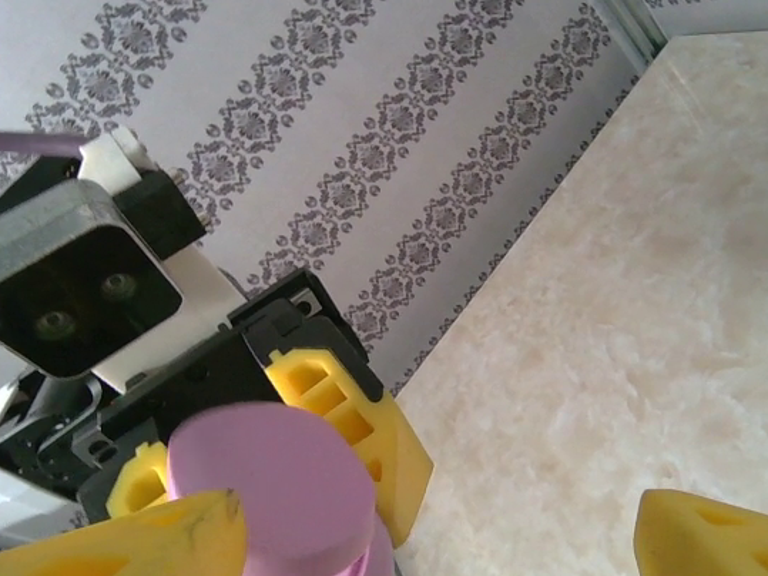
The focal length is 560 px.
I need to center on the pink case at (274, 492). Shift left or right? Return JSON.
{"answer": "left"}
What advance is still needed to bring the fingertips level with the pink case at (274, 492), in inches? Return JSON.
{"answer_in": 1.0}
